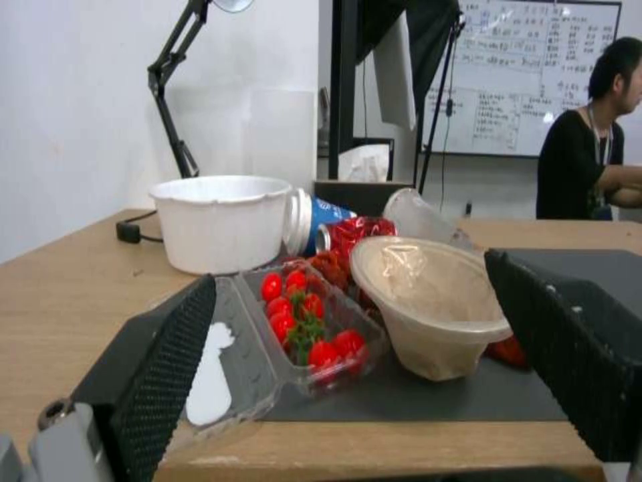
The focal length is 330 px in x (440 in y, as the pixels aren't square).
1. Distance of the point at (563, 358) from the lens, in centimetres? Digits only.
8.0
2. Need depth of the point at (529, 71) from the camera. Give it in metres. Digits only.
2.499
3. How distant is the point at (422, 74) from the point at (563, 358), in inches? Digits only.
52.7
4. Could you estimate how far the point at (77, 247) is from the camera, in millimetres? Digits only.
564
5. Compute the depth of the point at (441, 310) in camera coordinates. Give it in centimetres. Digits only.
32.4
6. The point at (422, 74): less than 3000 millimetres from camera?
Yes
